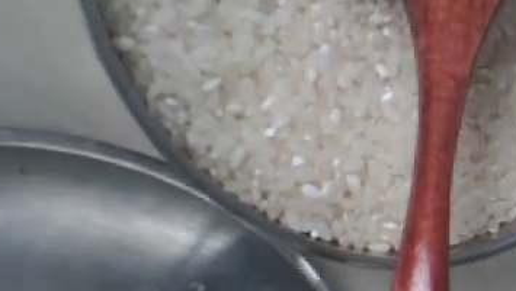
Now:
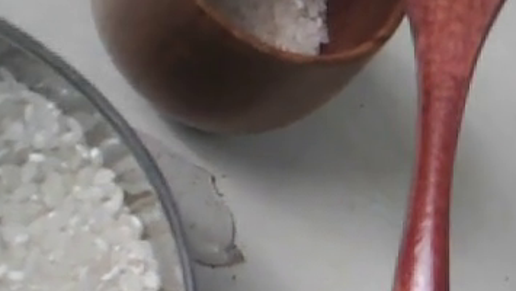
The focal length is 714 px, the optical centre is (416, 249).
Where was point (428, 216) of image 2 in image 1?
moved
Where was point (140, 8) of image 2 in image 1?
out of view
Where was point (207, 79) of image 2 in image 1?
out of view
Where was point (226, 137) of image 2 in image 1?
out of view
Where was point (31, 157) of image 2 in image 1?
out of view
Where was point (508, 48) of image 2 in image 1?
out of view
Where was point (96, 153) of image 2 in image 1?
out of view
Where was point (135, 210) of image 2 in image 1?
out of view
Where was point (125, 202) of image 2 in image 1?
out of view
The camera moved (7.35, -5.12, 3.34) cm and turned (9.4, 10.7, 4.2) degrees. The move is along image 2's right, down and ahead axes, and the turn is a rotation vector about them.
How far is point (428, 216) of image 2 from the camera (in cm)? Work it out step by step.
In image 1: it moved, so can't triangulate
Estimated depth ≈ 11.4 cm
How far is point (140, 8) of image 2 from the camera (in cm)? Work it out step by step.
In image 1: out of view, so can't triangulate
Estimated depth ≈ 16.9 cm
